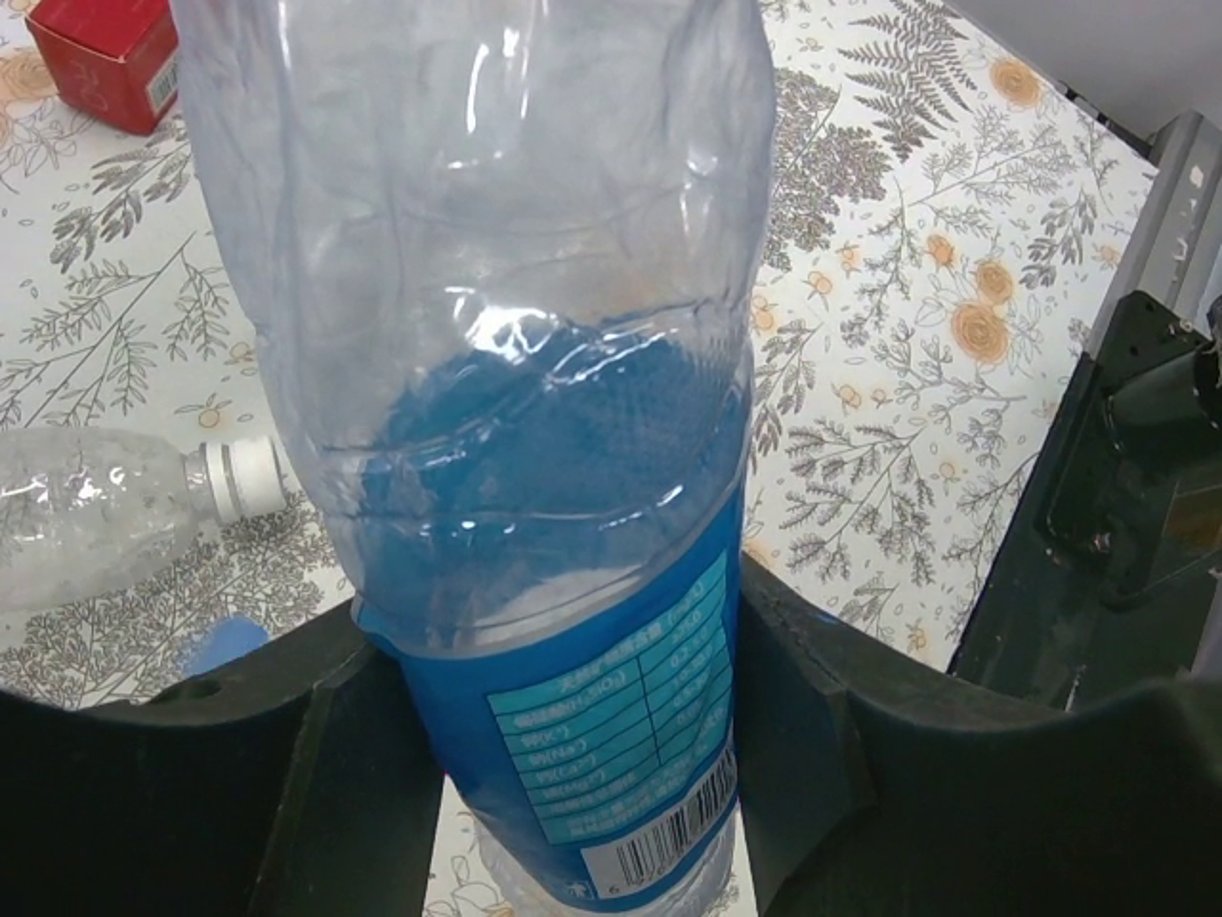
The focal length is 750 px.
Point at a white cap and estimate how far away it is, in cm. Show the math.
Position in the image: (243, 467)
Edge pixels: (237, 440), (254, 515)
Apparent span = √((254 - 237)² + (515 - 440)²) = 77 px
Real span ≈ 2.8 cm
Distance = focal length · real span / apparent span = 750 · 2.8 / 77 = 27.3 cm
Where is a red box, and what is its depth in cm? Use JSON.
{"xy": [107, 48], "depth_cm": 30.7}
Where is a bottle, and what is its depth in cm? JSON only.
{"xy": [104, 507], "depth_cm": 26.2}
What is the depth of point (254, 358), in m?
0.330
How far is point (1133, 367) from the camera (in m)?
0.455
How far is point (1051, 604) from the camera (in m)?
0.396
